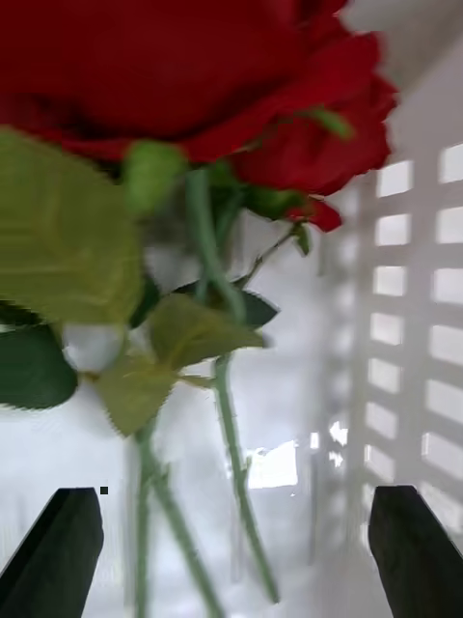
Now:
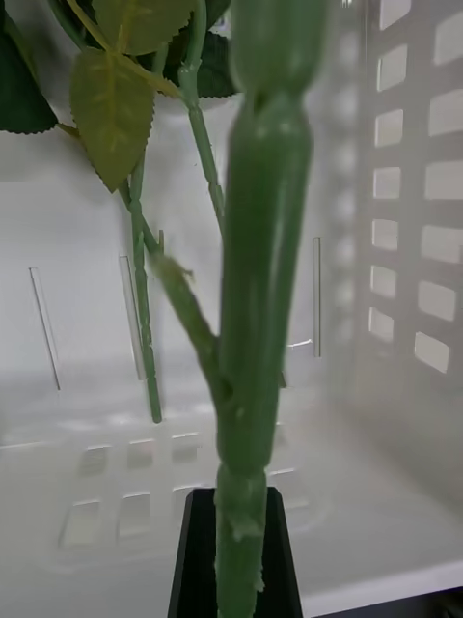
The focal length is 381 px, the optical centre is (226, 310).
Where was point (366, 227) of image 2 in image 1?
[358, 447]
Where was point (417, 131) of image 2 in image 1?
[408, 391]
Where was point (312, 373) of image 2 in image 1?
[306, 581]
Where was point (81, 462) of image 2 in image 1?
out of view
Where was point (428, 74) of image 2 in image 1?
[418, 351]
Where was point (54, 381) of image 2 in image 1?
out of view
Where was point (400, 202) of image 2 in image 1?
[393, 440]
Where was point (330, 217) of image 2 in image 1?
[325, 436]
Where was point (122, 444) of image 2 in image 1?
out of view
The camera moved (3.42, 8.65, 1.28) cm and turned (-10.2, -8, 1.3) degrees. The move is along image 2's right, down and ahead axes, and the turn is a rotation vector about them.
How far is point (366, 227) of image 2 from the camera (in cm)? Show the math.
In image 1: (358, 447)
Lens distortion: small
Corrected for the turn = (358, 447) rotated by (10.2, 8, -1.3) degrees = (416, 376)
Parallax in y = 376 - 227 = 149 px
Pixels from centre = 376 - 310 = 66 px
Depth = (focal length * move down - pixels from centre * move ahead) / parallax = (381 * 8.65 - 66 * 1.28) / 149 = (3295.65 - 84.48) / 149 = 3211.17 / 149 = 21.6 cm
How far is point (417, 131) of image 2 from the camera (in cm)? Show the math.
In image 1: (408, 391)
Lens distortion: small
Corrected for the turn = (408, 391) rotated by (10.2, 8, -1.3) degrees = (475, 321)
Parallax in y = 321 - 131 = 190 px
Pixels from centre = 321 - 310 = 11 px
Depth = (focal length * move down - pixels from centre * move ahead) / parallax = (381 * 8.65 - 11 * 1.28) / 190 = (3295.65 - 14.08) / 190 = 3281.57 / 190 = 17.3 cm
